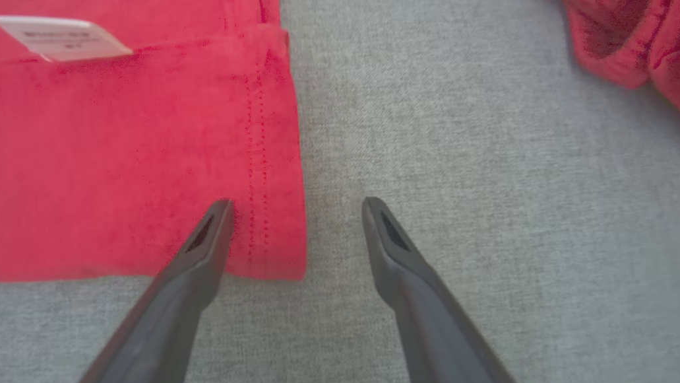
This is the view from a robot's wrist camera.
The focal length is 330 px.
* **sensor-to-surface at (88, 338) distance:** 9.9 centimeters
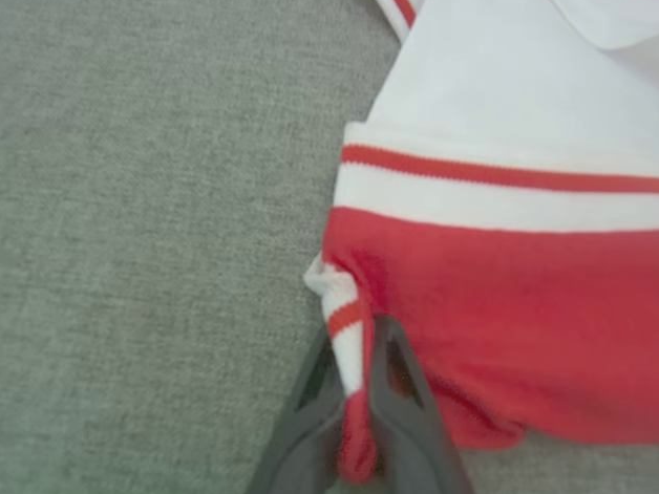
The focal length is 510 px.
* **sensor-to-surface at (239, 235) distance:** 11.0 centimeters
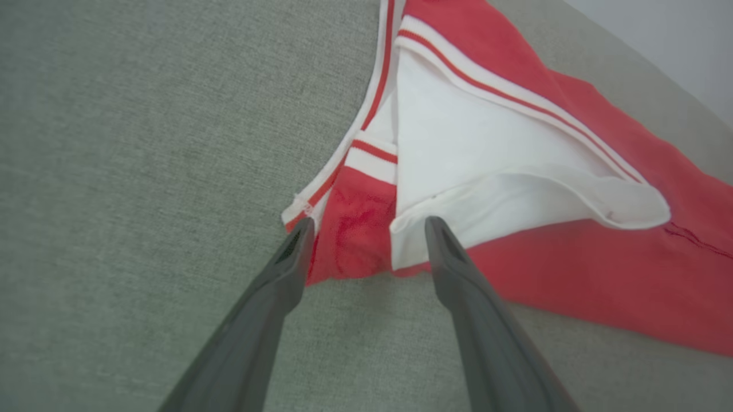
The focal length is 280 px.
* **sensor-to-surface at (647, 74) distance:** 28.1 centimeters
